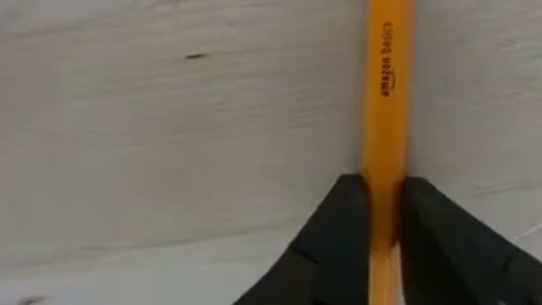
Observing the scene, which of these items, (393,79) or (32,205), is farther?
(32,205)

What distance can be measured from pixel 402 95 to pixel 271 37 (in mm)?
25

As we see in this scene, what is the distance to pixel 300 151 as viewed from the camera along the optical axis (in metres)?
0.106

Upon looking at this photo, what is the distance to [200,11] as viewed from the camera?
0.102m

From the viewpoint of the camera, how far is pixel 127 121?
11.1 cm

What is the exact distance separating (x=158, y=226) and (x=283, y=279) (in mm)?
54

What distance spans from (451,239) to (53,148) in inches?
3.10

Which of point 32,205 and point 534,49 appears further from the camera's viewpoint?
point 32,205

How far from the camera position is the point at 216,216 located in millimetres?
114

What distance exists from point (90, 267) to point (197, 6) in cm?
5.9

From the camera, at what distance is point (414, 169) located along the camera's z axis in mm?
103

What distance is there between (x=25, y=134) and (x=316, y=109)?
2.27 inches

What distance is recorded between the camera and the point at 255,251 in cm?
11.4

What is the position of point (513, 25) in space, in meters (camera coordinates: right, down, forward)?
(0.041, -0.022, 0.092)

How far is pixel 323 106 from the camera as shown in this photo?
0.103 metres

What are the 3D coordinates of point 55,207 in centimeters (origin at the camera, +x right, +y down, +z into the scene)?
(-4.3, 1.1, 12.0)

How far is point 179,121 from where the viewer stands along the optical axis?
0.358 feet

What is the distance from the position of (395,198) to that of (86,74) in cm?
6.2

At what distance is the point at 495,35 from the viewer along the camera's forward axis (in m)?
0.093

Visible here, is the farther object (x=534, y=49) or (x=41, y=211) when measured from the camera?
(x=41, y=211)

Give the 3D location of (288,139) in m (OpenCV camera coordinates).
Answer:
(0.003, -0.003, 0.106)
